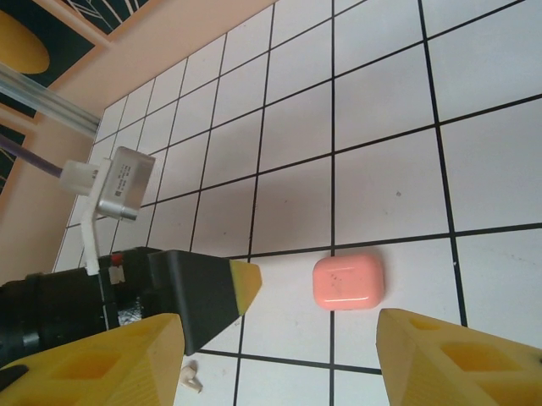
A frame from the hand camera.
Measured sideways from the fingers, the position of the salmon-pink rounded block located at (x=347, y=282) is 59 mm to the right.
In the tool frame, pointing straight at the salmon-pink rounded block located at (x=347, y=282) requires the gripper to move down.
